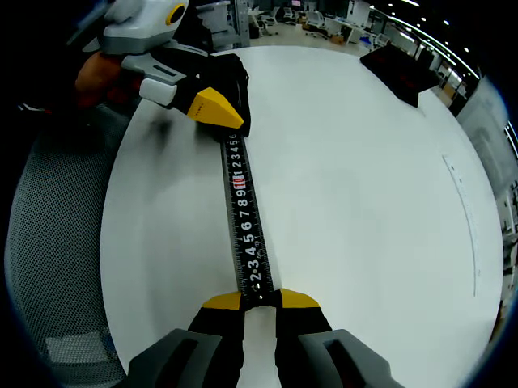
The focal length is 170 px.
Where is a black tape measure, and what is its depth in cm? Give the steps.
Position in the image: (248, 246)
Opposite edges: (229, 223), (259, 219)
Size in pixels = sqrt((259 - 229)^2 + (223 - 219)^2) = 30 px
Real size: about 2.3 cm
Depth = focal length * real size / size in pixels = 170 * 2.3 / 30 = 13.0 cm
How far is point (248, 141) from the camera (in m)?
0.179
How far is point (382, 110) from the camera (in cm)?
21.4
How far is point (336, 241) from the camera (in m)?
0.140
